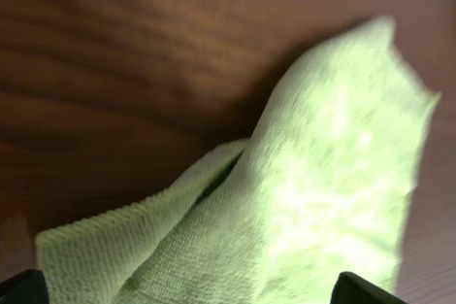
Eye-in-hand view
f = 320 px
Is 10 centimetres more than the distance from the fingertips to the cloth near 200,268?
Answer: yes
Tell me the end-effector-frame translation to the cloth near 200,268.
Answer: right: 0.7 centimetres / down: 3.1 centimetres / forward: 4.2 centimetres
